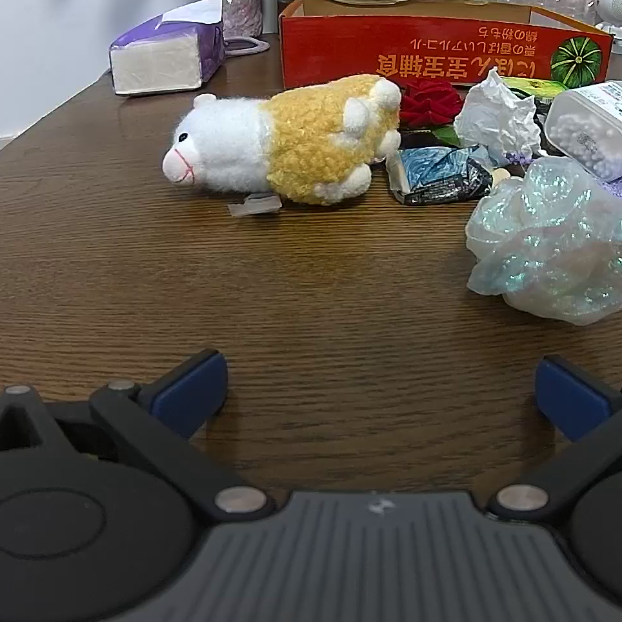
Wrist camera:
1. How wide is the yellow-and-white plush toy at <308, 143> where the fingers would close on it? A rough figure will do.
roughly 5 cm
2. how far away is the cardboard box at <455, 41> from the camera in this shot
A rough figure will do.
roughly 41 cm
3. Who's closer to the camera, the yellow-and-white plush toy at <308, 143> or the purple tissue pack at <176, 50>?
the yellow-and-white plush toy
